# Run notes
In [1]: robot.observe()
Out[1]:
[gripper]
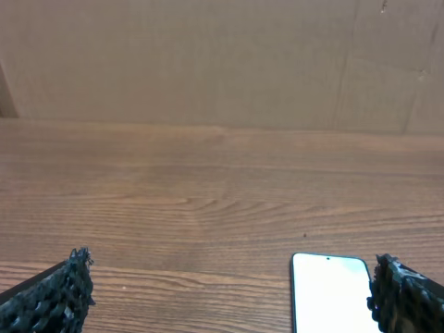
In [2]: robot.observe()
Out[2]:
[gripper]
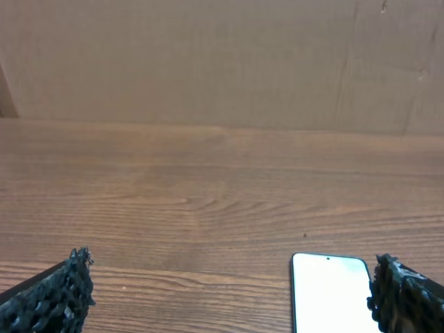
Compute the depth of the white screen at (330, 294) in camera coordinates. 272 millimeters
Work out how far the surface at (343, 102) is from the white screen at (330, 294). 417 millimeters
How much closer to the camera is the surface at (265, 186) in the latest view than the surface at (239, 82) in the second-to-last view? 145 millimeters
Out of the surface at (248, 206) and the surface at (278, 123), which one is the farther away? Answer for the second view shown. the surface at (278, 123)
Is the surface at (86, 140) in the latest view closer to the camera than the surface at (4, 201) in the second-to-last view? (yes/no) no
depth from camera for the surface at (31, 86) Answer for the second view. 624 millimeters
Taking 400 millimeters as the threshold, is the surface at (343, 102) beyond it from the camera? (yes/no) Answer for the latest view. yes
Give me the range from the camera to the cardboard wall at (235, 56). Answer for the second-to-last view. 557 millimeters
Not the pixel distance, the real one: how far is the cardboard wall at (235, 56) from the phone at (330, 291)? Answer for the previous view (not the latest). 434 millimeters
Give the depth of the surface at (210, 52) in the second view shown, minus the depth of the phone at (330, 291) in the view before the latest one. 282 millimeters
